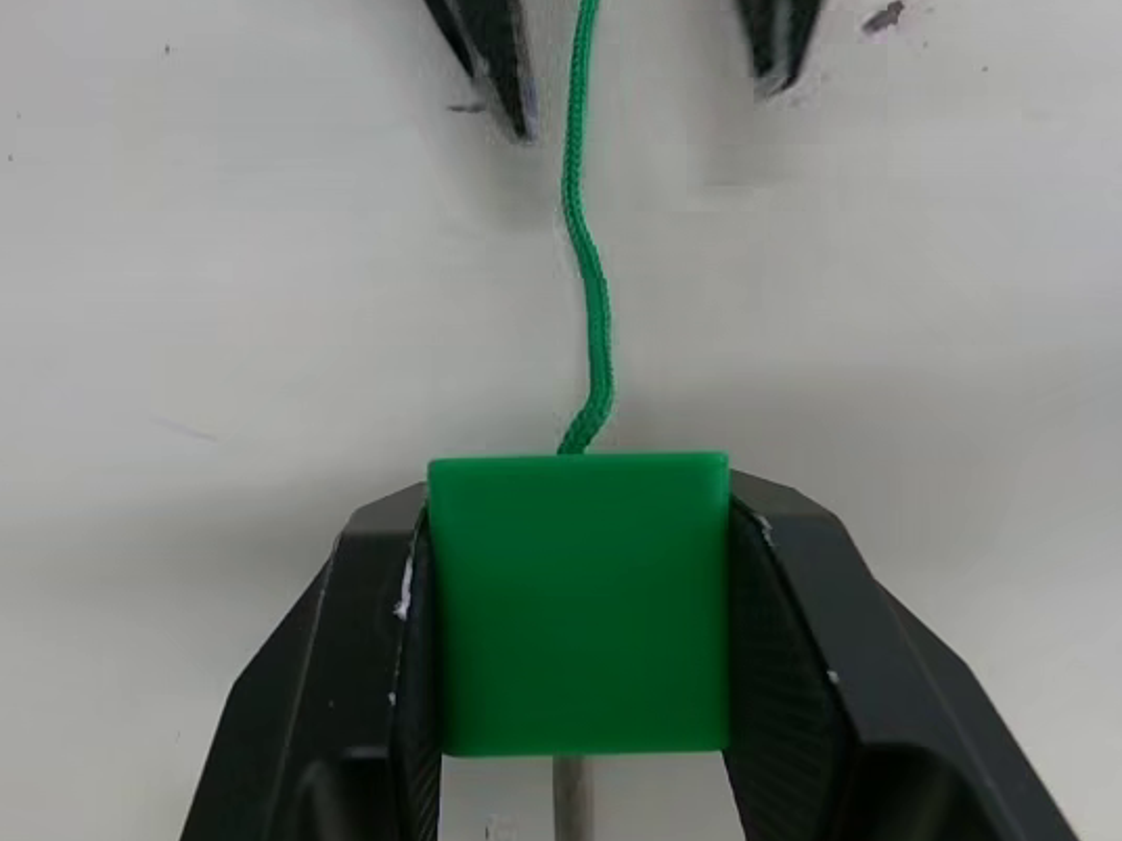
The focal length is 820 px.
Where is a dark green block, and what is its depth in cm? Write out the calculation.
Pixel: (580, 565)
Endpoints: (578, 457), (585, 752)
Apparent size = sqrt((585 - 578)^2 + (752 - 457)^2) = 295 px
Real size ≈ 2.8 cm
Depth = focal length * real size / apparent size = 820 * 2.8 / 295 = 7.8 cm
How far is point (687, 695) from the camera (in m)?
0.08
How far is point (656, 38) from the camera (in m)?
0.11
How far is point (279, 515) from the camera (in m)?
0.11
